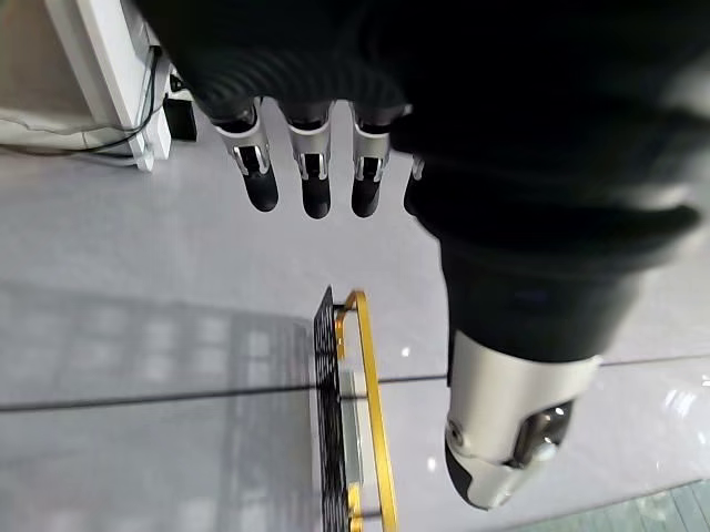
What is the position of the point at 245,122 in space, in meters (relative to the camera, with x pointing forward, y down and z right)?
(0.120, -0.056, -0.039)

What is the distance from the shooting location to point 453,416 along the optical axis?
122mm

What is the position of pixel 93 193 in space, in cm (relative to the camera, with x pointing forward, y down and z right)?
(56.2, -14.9, -42.8)

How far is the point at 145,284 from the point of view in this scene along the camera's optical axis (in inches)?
20.42

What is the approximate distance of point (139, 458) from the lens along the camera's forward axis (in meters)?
0.418

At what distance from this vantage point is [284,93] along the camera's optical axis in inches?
2.68

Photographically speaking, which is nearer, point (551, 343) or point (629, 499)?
point (551, 343)

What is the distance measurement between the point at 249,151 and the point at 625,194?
5.22 inches

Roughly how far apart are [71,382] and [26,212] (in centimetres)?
27.9

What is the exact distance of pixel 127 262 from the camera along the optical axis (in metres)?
0.525

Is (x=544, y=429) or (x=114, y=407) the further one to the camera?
(x=114, y=407)

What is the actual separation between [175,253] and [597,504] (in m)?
0.760

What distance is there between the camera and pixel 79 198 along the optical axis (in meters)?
0.549

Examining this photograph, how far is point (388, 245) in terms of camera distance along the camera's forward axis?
2.252 feet

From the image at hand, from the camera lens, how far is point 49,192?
0.540 meters

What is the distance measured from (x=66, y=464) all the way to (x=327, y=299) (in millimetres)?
354

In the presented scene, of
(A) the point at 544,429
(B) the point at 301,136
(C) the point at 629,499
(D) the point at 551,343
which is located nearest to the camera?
(D) the point at 551,343

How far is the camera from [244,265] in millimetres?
580

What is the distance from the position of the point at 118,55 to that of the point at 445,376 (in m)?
0.665

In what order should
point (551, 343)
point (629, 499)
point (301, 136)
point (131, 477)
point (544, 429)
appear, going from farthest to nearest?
1. point (629, 499)
2. point (131, 477)
3. point (301, 136)
4. point (544, 429)
5. point (551, 343)

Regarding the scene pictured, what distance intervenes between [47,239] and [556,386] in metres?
0.658

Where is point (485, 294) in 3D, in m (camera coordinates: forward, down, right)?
(0.077, 0.002, 0.028)

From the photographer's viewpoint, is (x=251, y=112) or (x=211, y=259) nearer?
(x=251, y=112)
